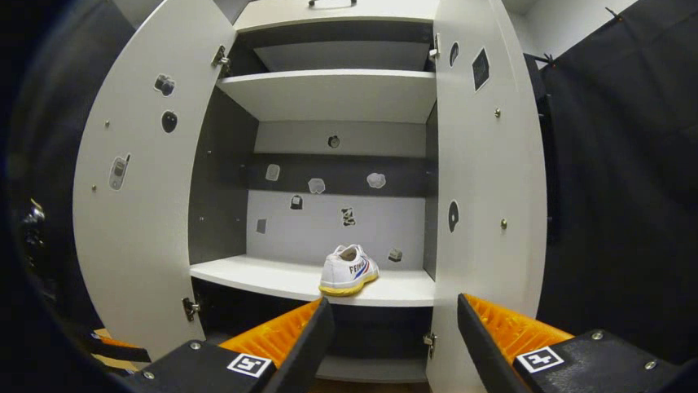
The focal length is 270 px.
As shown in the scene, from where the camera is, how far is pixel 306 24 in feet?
1.580

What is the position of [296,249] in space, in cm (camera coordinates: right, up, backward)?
(-15.3, -17.2, -72.9)

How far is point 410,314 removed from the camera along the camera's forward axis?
0.638m

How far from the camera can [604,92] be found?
1.701 feet

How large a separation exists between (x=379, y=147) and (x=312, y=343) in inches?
26.33

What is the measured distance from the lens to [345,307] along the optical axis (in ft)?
2.187

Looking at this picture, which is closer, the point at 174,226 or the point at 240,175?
the point at 174,226

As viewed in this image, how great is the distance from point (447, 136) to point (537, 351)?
0.337 metres

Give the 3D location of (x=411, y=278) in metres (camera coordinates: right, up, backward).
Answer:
(0.139, -0.218, -0.566)

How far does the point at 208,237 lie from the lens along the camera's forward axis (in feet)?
1.804

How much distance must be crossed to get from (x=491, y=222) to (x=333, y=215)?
55.4 cm

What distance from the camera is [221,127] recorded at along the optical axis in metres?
0.573

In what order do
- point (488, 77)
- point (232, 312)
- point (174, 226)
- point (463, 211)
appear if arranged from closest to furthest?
point (488, 77) < point (463, 211) < point (174, 226) < point (232, 312)

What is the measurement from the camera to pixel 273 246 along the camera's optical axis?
73.8cm

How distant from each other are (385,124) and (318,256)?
1.555 ft

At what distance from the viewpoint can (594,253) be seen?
555 mm

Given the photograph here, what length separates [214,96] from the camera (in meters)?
0.514

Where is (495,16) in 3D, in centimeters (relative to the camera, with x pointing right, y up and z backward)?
(12.8, 18.8, -15.6)

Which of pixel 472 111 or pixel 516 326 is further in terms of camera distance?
pixel 472 111

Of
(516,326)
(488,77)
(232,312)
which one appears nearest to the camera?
(516,326)

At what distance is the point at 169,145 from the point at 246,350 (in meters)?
0.447

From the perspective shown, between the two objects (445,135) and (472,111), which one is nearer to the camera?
(472,111)

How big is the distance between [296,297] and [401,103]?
21.11 inches
